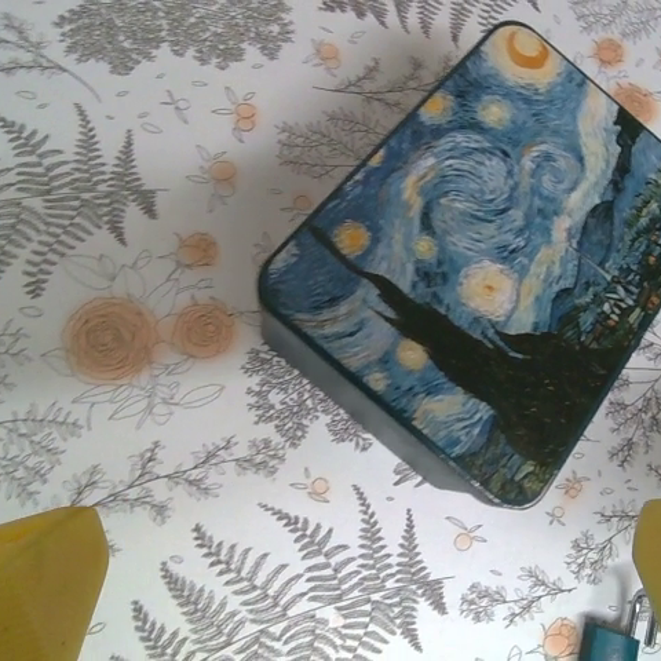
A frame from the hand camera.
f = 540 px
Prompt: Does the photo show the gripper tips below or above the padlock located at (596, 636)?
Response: above

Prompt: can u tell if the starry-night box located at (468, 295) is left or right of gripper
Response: right

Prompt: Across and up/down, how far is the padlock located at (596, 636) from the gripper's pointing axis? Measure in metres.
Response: 0.107 right, 0.164 down

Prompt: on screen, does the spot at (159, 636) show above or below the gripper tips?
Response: below

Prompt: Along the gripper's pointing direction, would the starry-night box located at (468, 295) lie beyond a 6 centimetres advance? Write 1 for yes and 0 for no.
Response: 1

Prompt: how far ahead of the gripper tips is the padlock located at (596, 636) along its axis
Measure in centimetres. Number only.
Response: 9.1

